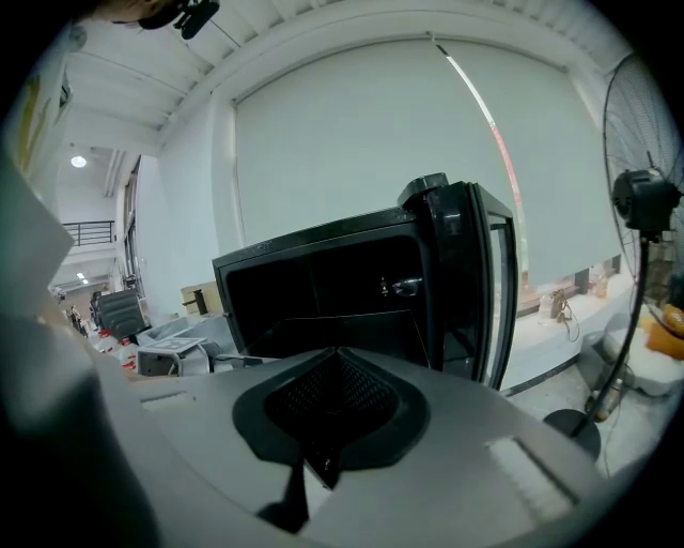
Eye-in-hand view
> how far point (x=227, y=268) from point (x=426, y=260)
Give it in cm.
30.2
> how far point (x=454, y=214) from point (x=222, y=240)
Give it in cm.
117.5
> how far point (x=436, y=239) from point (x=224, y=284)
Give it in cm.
32.1
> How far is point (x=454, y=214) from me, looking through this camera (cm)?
10.9
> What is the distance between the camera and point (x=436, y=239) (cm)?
12.9
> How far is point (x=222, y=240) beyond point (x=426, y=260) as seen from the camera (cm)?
72.8
